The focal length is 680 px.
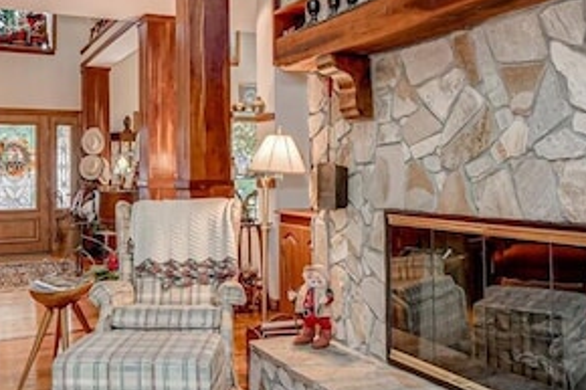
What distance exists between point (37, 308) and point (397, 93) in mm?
4023

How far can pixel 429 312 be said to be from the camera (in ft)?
9.76

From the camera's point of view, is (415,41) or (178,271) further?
(178,271)

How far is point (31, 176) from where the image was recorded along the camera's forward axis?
9.66 m

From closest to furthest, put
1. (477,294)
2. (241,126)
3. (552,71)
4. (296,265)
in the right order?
(552,71) → (477,294) → (296,265) → (241,126)

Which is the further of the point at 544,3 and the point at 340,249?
the point at 340,249

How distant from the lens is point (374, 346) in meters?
3.26

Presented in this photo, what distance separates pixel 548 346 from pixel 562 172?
0.61 metres

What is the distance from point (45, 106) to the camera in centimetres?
963

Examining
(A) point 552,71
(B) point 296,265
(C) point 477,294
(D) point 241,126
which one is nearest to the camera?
(A) point 552,71

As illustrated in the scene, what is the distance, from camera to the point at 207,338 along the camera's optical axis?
3.04 m

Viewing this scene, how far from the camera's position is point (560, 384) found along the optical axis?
7.81 ft

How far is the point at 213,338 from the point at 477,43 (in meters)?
1.68

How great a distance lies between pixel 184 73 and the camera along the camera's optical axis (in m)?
5.52

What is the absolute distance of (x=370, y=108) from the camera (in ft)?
10.8

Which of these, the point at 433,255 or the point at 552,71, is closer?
the point at 552,71

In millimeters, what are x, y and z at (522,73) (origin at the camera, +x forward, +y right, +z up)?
(2424, 804, 431)

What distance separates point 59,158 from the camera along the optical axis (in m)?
9.80

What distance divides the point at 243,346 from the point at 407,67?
2.31 metres

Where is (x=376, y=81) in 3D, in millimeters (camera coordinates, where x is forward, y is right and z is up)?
(3267, 398, 548)

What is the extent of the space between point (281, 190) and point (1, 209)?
5.43 m

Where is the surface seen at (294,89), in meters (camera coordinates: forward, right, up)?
(5.60, 0.00, 0.88)

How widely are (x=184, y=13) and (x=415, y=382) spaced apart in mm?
3691
